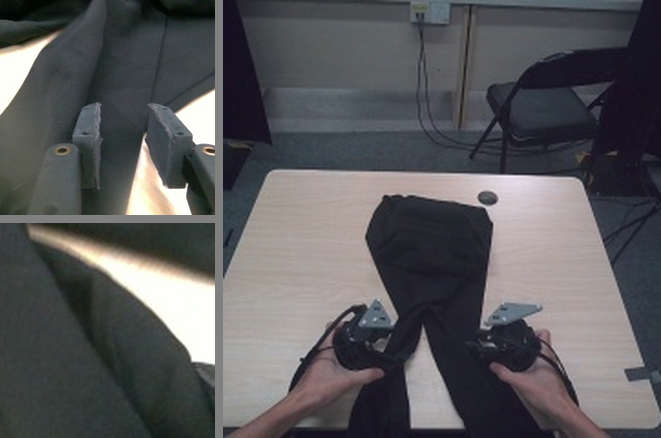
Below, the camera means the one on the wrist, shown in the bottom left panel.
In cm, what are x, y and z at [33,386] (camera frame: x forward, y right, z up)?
(9.9, -1.6, -1.2)

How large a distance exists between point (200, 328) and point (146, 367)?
38mm

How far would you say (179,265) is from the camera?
157mm

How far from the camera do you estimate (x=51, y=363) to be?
0.10 metres

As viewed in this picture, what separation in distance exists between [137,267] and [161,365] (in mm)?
53

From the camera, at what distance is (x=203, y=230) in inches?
6.25

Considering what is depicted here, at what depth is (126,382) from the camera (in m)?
0.11

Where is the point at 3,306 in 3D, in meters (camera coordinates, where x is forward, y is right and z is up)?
(0.110, -0.025, 0.006)

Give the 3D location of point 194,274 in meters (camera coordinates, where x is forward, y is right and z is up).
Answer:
(0.156, 0.026, 0.017)

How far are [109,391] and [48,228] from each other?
0.250ft

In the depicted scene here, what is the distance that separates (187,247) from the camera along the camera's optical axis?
15.6 centimetres

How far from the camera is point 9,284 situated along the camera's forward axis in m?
0.11

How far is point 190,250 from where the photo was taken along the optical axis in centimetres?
15.6

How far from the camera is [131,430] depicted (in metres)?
0.10

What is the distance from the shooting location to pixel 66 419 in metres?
0.10
